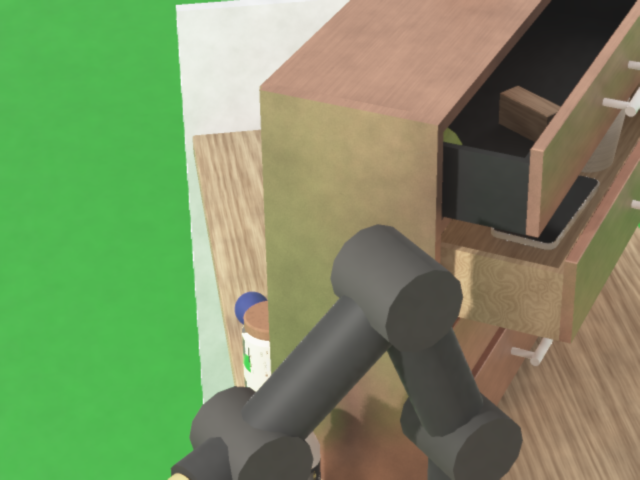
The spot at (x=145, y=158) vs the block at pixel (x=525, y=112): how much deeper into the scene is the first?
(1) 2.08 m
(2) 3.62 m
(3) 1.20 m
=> (1)
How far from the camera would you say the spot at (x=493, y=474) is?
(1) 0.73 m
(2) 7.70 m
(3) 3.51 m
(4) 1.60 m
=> (4)
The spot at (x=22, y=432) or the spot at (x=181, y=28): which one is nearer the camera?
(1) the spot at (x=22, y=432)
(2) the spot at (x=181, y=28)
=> (2)
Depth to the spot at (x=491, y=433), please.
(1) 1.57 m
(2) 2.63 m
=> (1)
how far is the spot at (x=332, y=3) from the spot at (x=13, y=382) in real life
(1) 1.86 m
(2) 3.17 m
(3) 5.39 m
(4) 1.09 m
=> (4)
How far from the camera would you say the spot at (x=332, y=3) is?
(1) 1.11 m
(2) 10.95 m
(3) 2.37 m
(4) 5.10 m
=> (3)
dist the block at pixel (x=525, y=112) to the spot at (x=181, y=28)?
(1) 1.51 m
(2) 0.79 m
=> (2)
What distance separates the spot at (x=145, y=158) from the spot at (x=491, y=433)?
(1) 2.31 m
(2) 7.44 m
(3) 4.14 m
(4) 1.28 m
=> (1)
